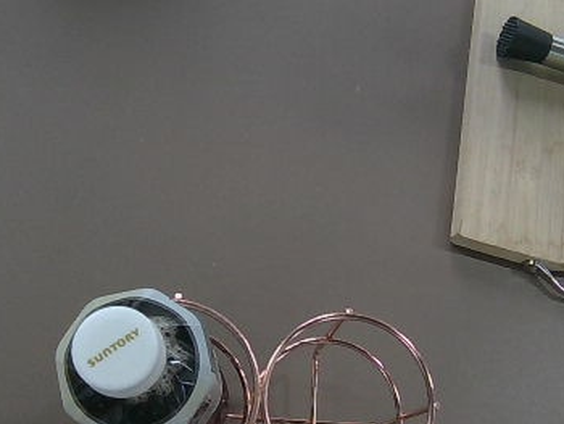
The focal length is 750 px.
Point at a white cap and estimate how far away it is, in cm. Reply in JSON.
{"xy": [120, 353], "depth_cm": 29.2}
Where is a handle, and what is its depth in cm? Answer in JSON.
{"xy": [539, 268], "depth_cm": 56.6}
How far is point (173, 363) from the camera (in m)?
0.308
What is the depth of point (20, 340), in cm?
46.6
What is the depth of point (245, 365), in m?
0.496
